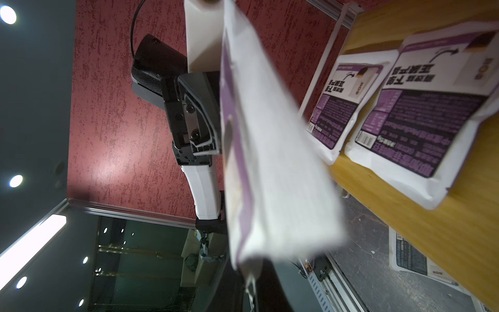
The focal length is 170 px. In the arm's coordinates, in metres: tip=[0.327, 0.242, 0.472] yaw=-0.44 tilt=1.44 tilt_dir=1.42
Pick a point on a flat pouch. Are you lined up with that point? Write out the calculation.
Flat pouch: pixel (421, 118)
Where the gripper would land if lowered vertically: (380, 275)
Offset right in the picture ≈ 0.080 m
Offset up in the picture ≈ 0.080 m
Picture right, in the arm's axes = (cos(yaw), sin(yaw)) = (cos(-0.44), sin(-0.44)) = (0.905, -0.426)
Picture up, in the arm's axes = (-sin(yaw), cos(yaw)) = (0.426, 0.905)
Move = offset right * picture right + offset up * picture up = 0.080 * (0.905, -0.426) + 0.080 * (0.426, 0.905) = (0.106, 0.038) m
Target = tip + move = (0.327, 0.242) + (0.106, 0.038) = (0.433, 0.280) m
Distance to move = sqrt(0.106^2 + 0.038^2) = 0.113 m
Lined up (within 0.02 m)? 0.113 >= 0.02, so no
